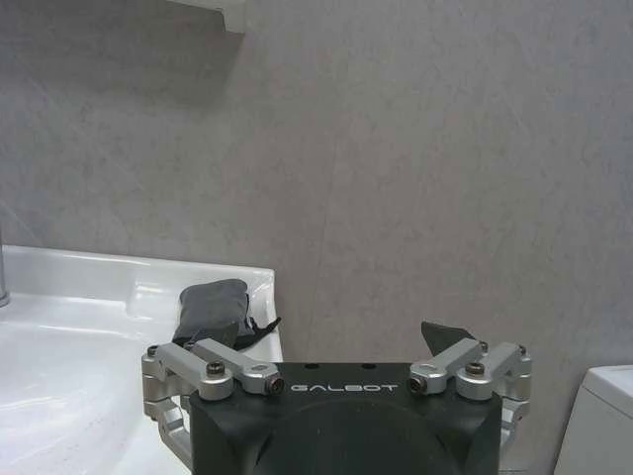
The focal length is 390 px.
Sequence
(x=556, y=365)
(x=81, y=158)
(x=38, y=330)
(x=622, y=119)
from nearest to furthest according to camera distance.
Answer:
(x=38, y=330) → (x=81, y=158) → (x=622, y=119) → (x=556, y=365)

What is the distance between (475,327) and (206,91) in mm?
647

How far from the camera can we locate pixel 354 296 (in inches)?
27.71

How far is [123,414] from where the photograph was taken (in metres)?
0.450

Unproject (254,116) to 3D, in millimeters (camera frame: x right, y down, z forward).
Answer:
(-89, -195, 608)

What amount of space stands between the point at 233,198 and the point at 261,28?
0.263m

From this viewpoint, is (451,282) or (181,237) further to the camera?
(451,282)

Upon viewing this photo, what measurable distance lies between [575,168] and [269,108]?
1.871 ft

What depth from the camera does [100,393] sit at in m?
0.478

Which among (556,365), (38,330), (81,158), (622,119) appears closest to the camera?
(38,330)

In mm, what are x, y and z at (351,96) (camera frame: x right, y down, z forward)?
(65, -233, 623)

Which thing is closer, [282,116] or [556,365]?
[282,116]

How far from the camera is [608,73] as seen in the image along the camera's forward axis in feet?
2.236

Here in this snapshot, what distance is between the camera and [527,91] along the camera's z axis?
0.665 metres

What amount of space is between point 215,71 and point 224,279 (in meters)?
0.322

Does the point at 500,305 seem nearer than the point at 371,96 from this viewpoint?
No

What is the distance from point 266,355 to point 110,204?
0.357 meters

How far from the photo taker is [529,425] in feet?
2.709

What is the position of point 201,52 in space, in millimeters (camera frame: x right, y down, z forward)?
(-165, -281, 575)

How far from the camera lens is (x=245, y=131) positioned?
2.004 feet

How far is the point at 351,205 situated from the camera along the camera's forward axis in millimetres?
665

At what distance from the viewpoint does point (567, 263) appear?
0.748 m

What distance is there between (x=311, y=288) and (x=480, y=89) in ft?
1.473
